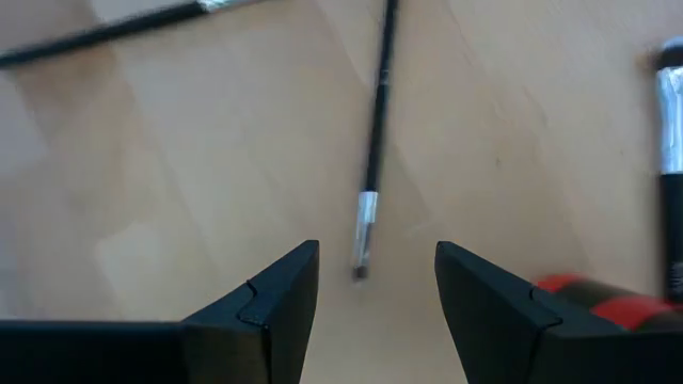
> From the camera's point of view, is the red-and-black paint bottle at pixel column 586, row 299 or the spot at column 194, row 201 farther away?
I think the spot at column 194, row 201.
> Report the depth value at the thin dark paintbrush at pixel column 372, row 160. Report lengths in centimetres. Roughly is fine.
Looks like 14 centimetres.
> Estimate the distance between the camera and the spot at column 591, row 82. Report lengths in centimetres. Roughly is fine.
It's roughly 14 centimetres from the lens.
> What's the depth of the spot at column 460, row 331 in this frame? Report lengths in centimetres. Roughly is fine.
It's about 9 centimetres away.
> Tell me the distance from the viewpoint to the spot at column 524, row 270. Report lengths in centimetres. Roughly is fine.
About 14 centimetres from the camera.
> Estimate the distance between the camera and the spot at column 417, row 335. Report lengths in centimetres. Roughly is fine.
14 centimetres from the camera.
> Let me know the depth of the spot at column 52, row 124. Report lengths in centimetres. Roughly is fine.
I'd say 15 centimetres.
